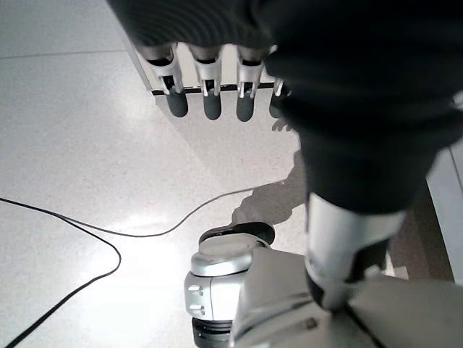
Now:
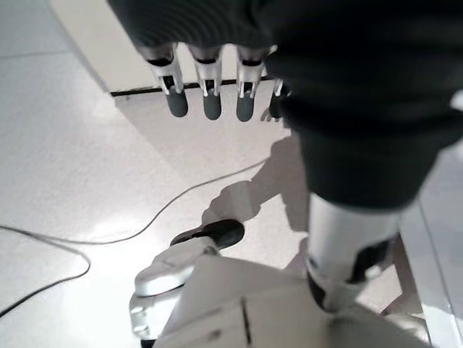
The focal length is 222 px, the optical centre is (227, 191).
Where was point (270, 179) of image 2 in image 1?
[302, 183]
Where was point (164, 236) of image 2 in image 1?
[195, 232]
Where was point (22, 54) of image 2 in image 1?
[74, 50]
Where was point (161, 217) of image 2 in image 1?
[192, 214]
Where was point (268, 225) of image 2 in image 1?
[299, 229]
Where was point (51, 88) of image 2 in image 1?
[98, 84]
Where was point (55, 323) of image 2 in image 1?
[85, 309]
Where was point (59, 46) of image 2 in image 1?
[108, 45]
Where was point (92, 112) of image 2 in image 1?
[134, 108]
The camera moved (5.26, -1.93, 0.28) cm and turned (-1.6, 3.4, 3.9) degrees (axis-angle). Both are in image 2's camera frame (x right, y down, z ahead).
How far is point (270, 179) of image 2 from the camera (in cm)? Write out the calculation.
Same point in image 1: (302, 183)
Lens distortion: small
Without the rotation = (302, 183) rotated by (1.6, -3.4, -3.9) degrees = (287, 172)
Disparity in x = 287 - 270 = 17 px
Pixels from centre = 287 - 227 = 60 px
Depth = (focal length * move right - pixels from centre * move ahead) / disparity = (222 * 5.26 - 60 * 0.28) / 17 = (1167.72 - 16.8) / 17 = 1150.92 / 17 = 67.7 cm
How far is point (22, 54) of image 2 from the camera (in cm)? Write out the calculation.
Same point in image 1: (74, 50)
Lens distortion: too large to triangulate
Depth by eye ~ 66.9 cm
